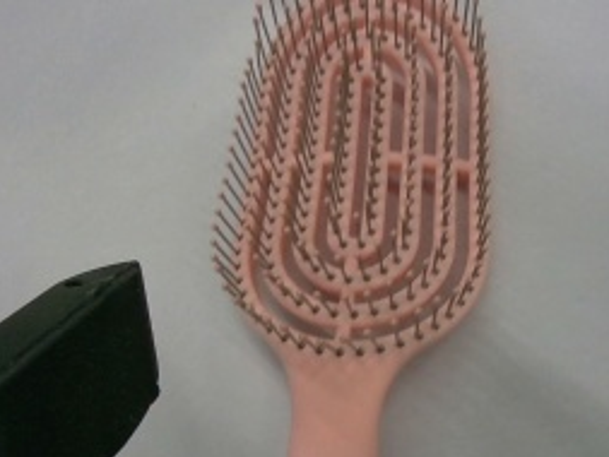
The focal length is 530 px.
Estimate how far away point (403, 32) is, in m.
0.176
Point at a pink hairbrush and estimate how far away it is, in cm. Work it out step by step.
Pixel: (352, 227)
Opposite edges: (227, 288), (480, 288)
Size in the image = 480 - 227 = 253 px
Actual size ≈ 7.3 cm
Distance = focal length * actual size / size in the image = 530 * 7.3 / 253 = 15.3 cm
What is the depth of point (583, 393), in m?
0.137
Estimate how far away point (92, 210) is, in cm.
16.7
